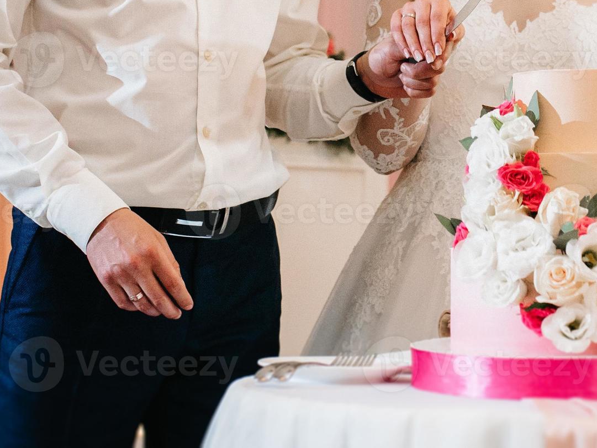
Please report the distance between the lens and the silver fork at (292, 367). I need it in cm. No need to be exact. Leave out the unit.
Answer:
147
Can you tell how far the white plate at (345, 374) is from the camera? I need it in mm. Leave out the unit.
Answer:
1460
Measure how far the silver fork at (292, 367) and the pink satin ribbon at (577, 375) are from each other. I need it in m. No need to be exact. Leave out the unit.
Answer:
0.35
